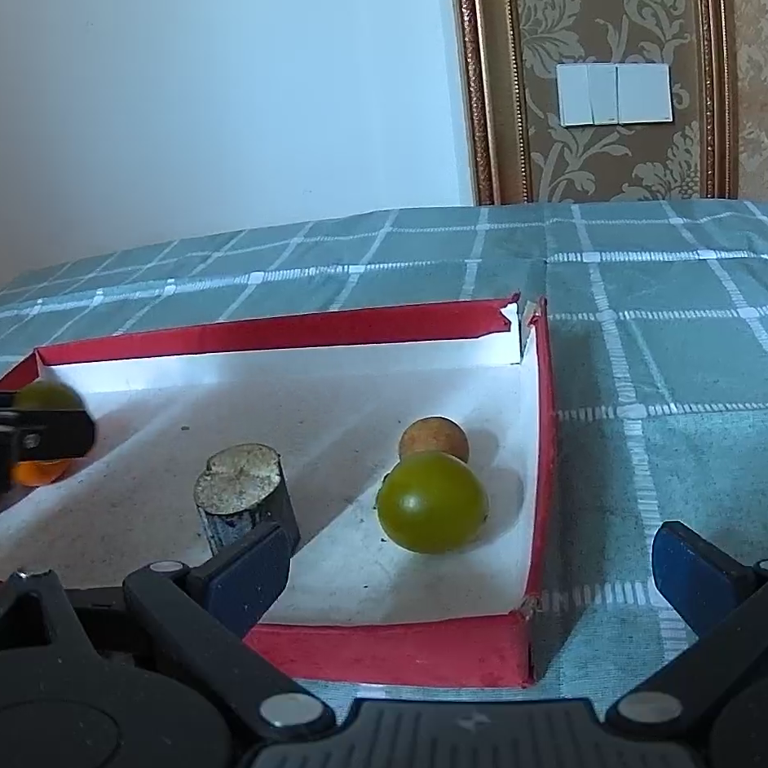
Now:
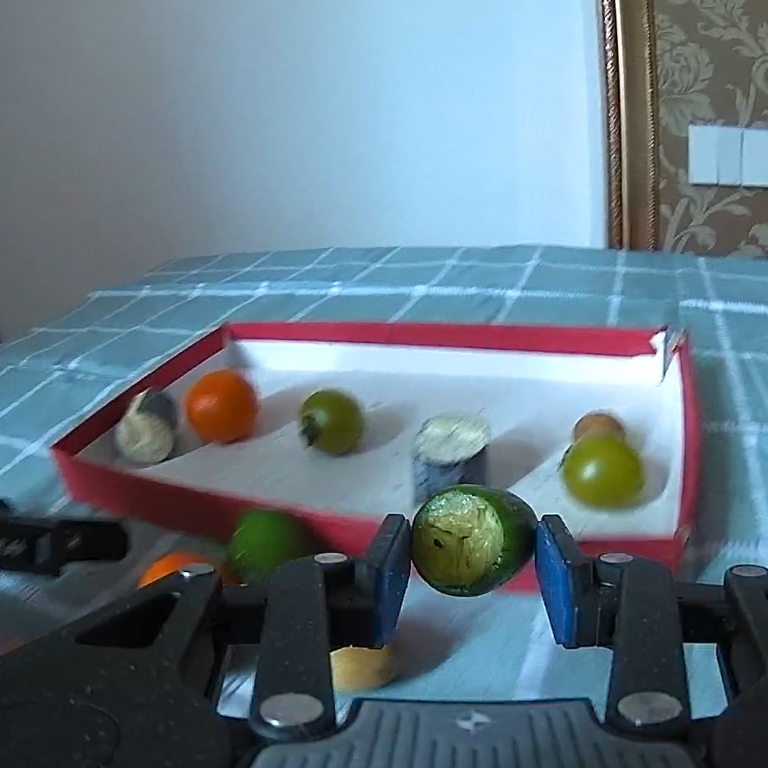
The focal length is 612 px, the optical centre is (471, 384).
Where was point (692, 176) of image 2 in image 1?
[564, 119]
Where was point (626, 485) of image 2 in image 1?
[463, 518]
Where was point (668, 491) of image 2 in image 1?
[523, 515]
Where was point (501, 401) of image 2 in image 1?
[327, 408]
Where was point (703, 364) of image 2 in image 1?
[574, 331]
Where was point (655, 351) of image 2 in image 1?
[509, 326]
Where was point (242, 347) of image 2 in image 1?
[57, 373]
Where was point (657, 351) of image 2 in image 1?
[511, 326]
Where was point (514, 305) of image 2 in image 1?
[357, 282]
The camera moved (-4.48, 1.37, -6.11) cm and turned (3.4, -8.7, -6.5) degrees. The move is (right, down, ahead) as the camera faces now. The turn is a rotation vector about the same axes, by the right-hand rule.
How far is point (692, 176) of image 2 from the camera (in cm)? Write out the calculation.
Match in image 1: (564, 119)
Lens distortion: too large to triangulate
Depth ≈ 82.7 cm
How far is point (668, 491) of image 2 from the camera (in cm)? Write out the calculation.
Match in image 1: (523, 515)
Lens distortion: too large to triangulate
Depth ≈ 26.6 cm
